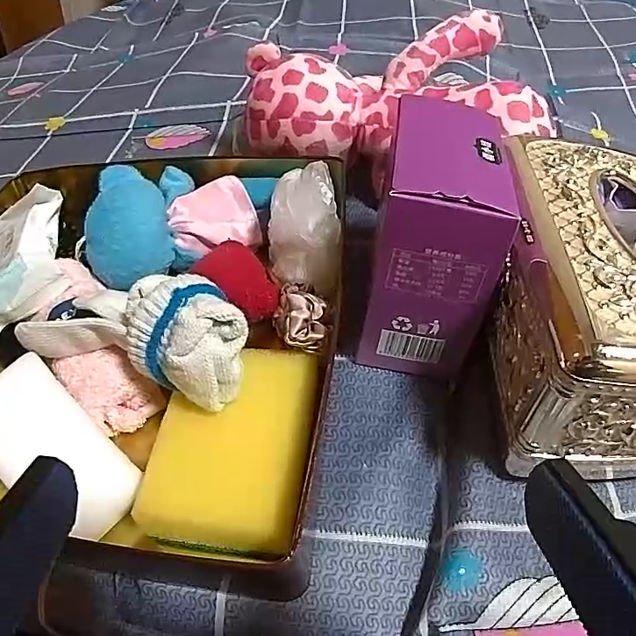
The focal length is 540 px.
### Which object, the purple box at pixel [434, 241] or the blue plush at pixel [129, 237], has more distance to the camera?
blue plush

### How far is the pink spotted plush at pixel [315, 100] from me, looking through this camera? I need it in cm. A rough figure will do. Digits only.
36

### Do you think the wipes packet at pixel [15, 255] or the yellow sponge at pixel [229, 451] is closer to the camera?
yellow sponge

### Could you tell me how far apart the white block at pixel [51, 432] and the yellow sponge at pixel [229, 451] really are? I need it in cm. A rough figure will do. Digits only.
9

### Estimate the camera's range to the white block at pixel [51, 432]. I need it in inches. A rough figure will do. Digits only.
9

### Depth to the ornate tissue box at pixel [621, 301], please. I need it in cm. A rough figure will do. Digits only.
18

